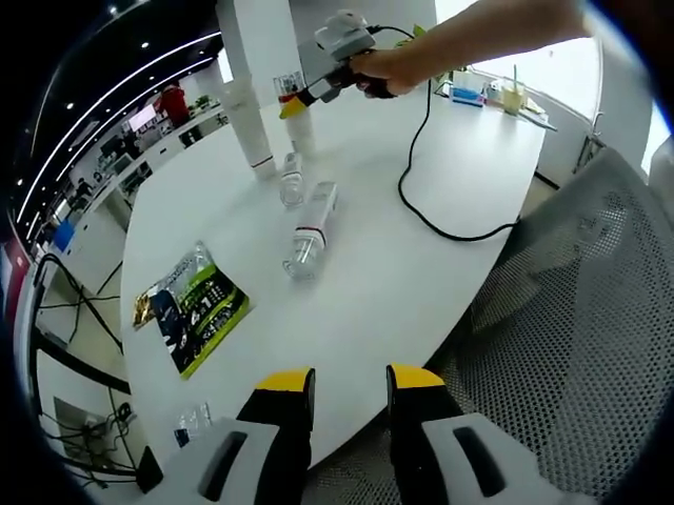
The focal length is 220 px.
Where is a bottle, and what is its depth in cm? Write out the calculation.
Position in the image: (310, 242)
Edge pixels: (298, 224), (326, 234)
Apparent size = √((326 - 298)² + (234 - 224)²) = 30 px
Actual size ≈ 3.0 cm
Depth = focal length · actual size / apparent size = 220 · 3.0 / 30 = 22.0 cm
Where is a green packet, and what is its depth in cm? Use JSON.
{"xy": [197, 304], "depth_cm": 20.2}
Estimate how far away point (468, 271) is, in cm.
19.0
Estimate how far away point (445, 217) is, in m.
0.235
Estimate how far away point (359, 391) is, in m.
0.144
